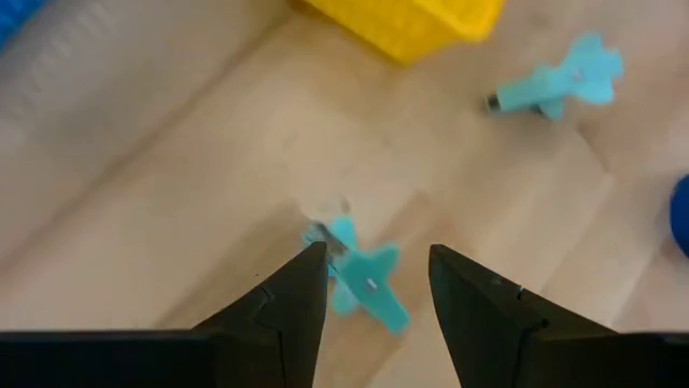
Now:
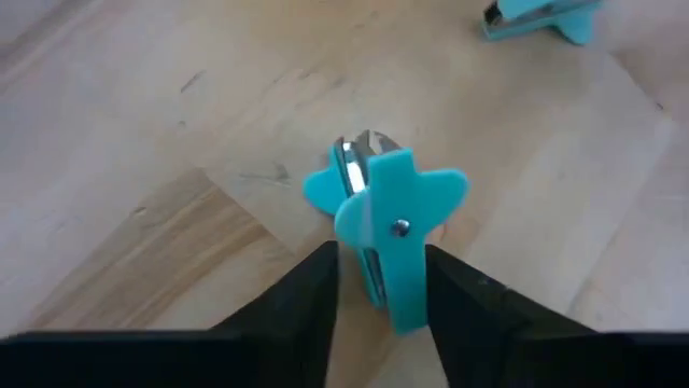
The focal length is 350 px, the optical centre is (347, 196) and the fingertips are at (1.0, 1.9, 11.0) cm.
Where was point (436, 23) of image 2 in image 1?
[454, 105]
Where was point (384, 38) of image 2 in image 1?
[418, 115]
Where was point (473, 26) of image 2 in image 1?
[480, 107]
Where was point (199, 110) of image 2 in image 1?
[294, 159]
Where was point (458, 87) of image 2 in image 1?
[466, 150]
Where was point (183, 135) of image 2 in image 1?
[283, 175]
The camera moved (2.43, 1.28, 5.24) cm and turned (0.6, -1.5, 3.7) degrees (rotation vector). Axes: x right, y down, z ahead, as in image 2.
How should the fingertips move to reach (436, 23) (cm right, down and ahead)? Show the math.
Same point in image 1: (454, 105)
Lens distortion: small
With the camera's turn undone = (454, 105) rotated by (-0.6, 1.5, -3.7) degrees = (458, 101)
Parallax in y = 101 − 23 = 78 px
Pixels from centre = 101 − 196 = -95 px
Depth = (focal length × move down − pixels from centre × move ahead) / parallax = (350 × 1.28 − (-95) × 5.24) / 78 = (448 − (-497.8)) / 78 = 945.8 / 78 = 12.1 cm
Right of the camera = (x − centre x) × depth / focal length = (436 − 347) × 12.1 / 350 = 3.1 cm
Down from the camera = (y − centre y) × depth / focal length = (23 − 196) × 12.1 / 350 = -6.0 cm
From the fingertips = (right, down, depth) − fingertips = (3.1, -6.0, 12.1) − (1.0, 1.9, 11.0) = (2.1, -7.9, 1.1) cm
Between the fingers? no
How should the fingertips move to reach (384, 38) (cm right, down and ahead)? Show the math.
Same point in image 1: (418, 115)
Lens distortion: small
With the camera's turn undone = (418, 115) rotated by (-0.6, 1.5, -3.7) degrees = (422, 114)
Parallax in y = 114 − 38 = 76 px
Pixels from centre = 114 − 196 = -82 px
Depth = (focal length × move down − pixels from centre × move ahead) / parallax = (350 × 1.28 − (-82) × 5.24) / 76 = (448 − (-429.68)) / 76 = 877.68 / 76 = 11.5 cm
Right of the camera = (x − centre x) × depth / focal length = (384 − 347) × 11.5 / 350 = 1.2 cm
Down from the camera = (y − centre y) × depth / focal length = (38 − 196) × 11.5 / 350 = -5.2 cm
From the fingertips = (right, down, depth) − fingertips = (1.2, -5.2, 11.5) − (1.0, 1.9, 11.0) = (0.2, -7.1, 0.5) cm
Between the fingers? no
